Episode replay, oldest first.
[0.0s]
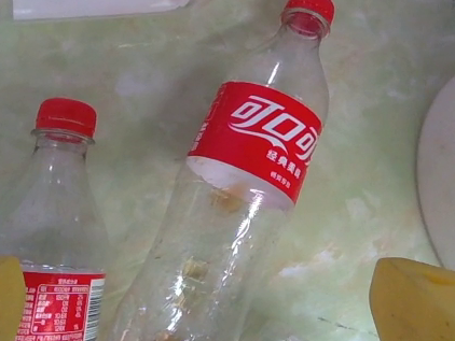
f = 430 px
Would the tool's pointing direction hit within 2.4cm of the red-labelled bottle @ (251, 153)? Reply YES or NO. NO.
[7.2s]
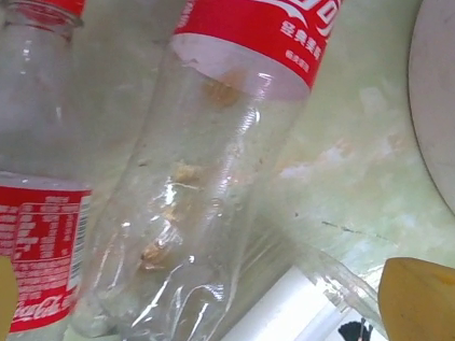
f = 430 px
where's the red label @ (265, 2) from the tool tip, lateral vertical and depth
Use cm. Right 2.4cm, up 3.5cm and forward 8.5cm.
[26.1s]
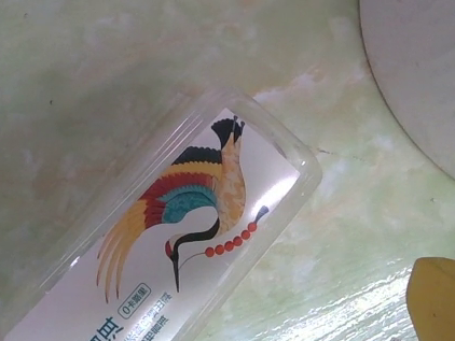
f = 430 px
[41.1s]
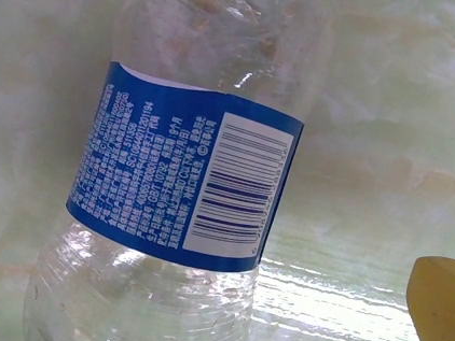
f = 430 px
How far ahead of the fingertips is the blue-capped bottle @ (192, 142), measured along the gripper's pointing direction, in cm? 1.4cm.
